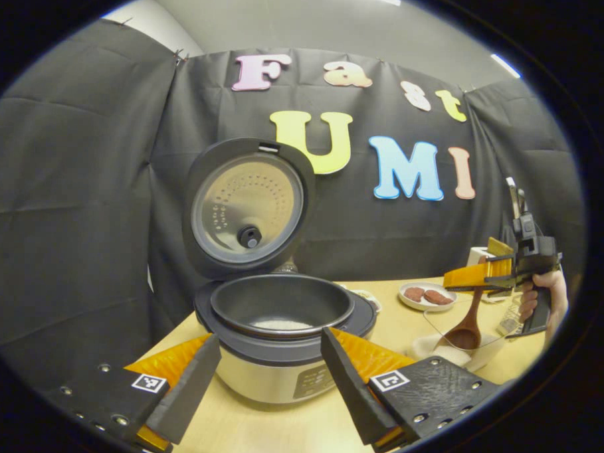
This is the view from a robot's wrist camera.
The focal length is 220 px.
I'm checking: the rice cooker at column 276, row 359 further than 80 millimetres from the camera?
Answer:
Yep.
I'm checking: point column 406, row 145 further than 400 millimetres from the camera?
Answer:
Yep.
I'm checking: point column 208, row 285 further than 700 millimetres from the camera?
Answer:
Nope.
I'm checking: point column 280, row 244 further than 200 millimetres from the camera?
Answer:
Yep.
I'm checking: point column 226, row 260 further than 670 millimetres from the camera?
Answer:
Nope.
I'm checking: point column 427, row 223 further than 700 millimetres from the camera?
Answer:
Yep.
